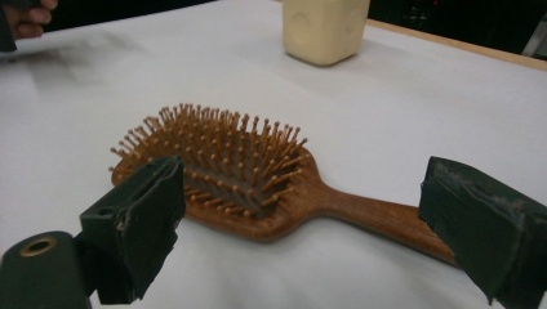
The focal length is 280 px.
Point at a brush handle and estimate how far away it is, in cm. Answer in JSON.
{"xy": [390, 219], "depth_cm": 15.5}
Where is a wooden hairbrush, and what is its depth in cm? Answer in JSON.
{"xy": [257, 189], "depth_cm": 16.9}
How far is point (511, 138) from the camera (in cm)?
22.6
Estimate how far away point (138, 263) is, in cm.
6.6
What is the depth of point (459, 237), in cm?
7.5
